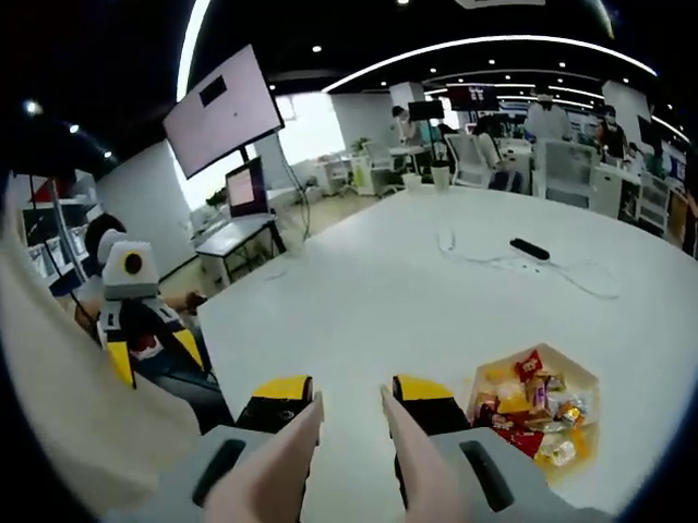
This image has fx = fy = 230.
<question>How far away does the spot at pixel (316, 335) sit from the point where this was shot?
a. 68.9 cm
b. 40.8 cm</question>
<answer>b.</answer>
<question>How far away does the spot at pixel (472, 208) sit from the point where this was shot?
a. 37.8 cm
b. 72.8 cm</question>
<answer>b.</answer>
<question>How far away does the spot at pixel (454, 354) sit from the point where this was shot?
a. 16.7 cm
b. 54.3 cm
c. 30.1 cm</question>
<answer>c.</answer>
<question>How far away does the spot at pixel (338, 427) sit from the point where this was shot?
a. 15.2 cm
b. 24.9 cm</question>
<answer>b.</answer>
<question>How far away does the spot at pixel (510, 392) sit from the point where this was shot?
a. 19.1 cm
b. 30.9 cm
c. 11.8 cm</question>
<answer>a.</answer>
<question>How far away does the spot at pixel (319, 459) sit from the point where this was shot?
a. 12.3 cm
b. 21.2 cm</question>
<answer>b.</answer>
